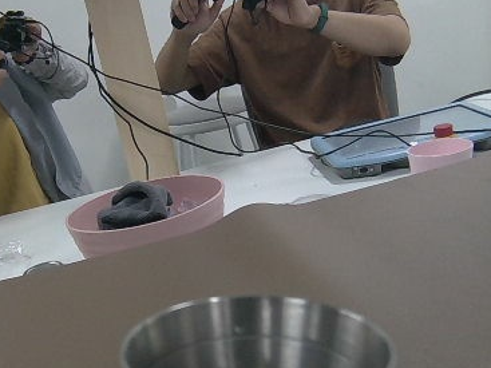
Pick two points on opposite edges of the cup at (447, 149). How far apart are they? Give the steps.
Physical size ≈ 8.2 cm
Edge pixels: (408, 160), (473, 143)
Apparent size = √((473 − 408)² + (160 − 143)²) = 67 px
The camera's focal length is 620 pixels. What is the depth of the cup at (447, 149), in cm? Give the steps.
Distance from the camera = focal length × physical size ÷ apparent size = 620 × 8.2 ÷ 67 = 75.9 cm
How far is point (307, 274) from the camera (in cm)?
45.2
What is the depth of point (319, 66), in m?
1.55
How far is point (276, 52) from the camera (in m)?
1.56
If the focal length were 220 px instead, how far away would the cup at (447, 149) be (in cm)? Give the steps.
Distance from the camera = focal length × physical size ÷ apparent size = 220 × 8.2 ÷ 67 = 26.9 cm
